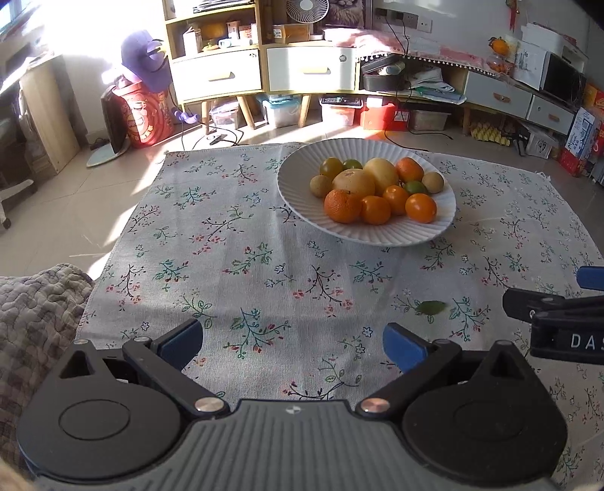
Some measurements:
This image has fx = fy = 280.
* **point (122, 240) or point (452, 70) farther away:** Point (452, 70)
* **point (265, 158) depth estimate:** 40.4 cm
* **depth to point (348, 341):** 22.5 cm
* **range to point (375, 185):** 30.7 cm
* **3D dist point (348, 341) to point (452, 70):** 140.3 cm
* **depth reading for point (281, 390):** 20.0 cm
* **distance from camera to point (75, 150):** 130.5 cm
